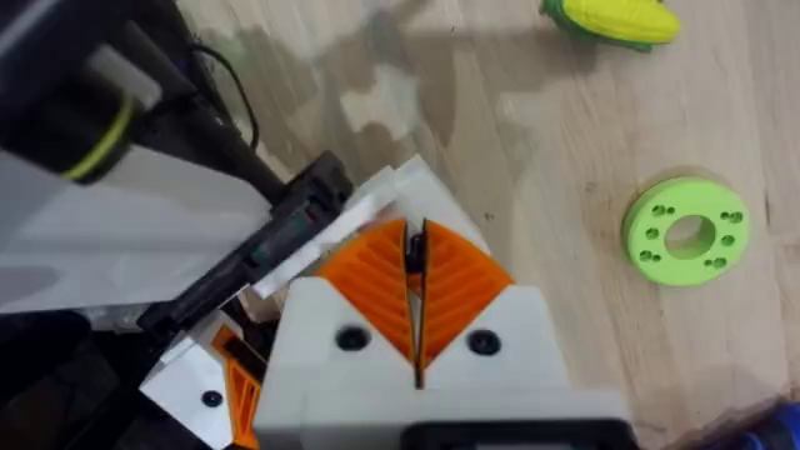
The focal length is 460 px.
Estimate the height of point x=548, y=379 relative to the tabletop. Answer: It's 27.6 centimetres up.
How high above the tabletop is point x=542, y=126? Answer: It's 0.0 centimetres up.
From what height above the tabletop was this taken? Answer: It's 35.9 centimetres up.
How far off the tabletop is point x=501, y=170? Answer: Its height is 0.0 centimetres.
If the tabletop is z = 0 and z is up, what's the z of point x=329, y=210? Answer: It's 19.3 centimetres up.
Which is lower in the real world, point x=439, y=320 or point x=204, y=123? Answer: It's point x=204, y=123.
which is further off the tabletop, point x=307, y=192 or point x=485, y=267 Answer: Point x=485, y=267 is higher.
